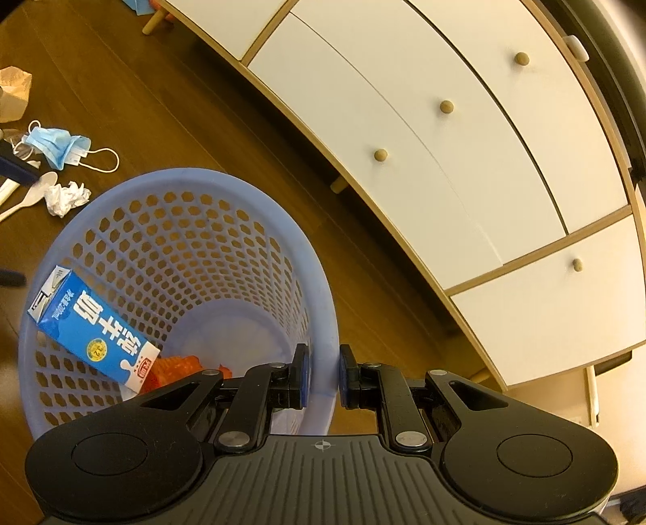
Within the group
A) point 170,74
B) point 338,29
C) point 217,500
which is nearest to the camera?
point 217,500

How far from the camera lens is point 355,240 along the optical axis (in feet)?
2.109

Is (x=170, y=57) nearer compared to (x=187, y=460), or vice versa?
(x=187, y=460)

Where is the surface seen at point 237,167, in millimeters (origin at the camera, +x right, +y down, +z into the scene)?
(-160, -205, 511)

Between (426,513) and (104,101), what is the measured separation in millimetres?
644

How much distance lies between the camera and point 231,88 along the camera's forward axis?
23.32 inches

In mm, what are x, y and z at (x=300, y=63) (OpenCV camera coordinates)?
(-40, -350, 397)

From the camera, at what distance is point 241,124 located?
22.20 inches

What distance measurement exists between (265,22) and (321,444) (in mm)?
586

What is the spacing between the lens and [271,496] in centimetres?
4.2

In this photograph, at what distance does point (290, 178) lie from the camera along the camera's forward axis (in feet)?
1.936

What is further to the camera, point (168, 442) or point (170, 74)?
point (170, 74)

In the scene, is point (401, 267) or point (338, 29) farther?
point (401, 267)

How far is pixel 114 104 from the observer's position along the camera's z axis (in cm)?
37.9

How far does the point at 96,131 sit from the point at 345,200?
542mm

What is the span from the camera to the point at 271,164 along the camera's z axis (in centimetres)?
57.2

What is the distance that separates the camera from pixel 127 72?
41.7 cm

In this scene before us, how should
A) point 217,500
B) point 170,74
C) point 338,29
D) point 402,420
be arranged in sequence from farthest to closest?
point 170,74
point 338,29
point 402,420
point 217,500

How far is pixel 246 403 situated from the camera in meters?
0.071

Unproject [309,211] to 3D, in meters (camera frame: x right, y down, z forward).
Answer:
(-0.029, -0.134, 0.587)

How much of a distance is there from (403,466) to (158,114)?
610 mm

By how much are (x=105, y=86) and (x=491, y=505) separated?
0.698 metres

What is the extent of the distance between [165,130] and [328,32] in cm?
32.3
